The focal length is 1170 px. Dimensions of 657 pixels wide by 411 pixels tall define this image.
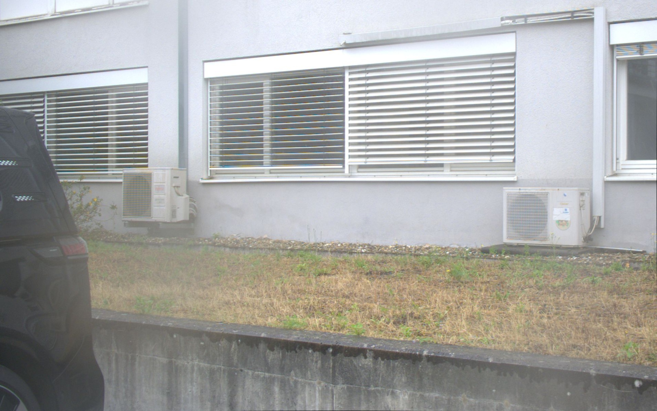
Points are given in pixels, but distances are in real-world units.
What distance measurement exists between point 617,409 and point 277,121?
9.08 m

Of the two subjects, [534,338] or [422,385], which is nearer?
[422,385]

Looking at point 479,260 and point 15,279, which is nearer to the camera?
point 15,279

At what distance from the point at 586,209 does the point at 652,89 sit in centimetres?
242

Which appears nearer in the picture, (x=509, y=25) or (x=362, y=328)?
(x=362, y=328)

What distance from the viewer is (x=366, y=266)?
1017 centimetres

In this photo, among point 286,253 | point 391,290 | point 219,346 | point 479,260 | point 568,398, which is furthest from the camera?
point 286,253

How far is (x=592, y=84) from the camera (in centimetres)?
1081

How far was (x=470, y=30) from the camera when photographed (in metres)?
11.6

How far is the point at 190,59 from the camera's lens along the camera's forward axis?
14165mm

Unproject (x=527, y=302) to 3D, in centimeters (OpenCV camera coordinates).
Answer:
(133, 66, 774)

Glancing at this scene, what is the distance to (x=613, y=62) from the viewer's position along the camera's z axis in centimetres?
1061

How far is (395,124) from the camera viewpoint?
40.5 feet

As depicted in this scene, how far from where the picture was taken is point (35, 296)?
5.10 metres

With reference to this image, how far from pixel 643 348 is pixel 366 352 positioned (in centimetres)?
136

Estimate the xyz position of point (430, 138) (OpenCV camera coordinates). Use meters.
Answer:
(1.07, -0.64, 12.05)

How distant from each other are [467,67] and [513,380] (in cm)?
716

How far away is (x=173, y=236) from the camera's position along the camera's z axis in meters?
14.4

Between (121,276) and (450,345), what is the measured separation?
442cm

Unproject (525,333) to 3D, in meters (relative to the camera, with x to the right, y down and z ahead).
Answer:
(1.04, 0.69, 6.13)

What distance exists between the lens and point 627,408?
189 inches

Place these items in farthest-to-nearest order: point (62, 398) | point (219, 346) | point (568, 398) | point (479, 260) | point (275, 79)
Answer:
point (275, 79) > point (479, 260) > point (219, 346) > point (62, 398) > point (568, 398)

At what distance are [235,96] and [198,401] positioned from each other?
940 centimetres
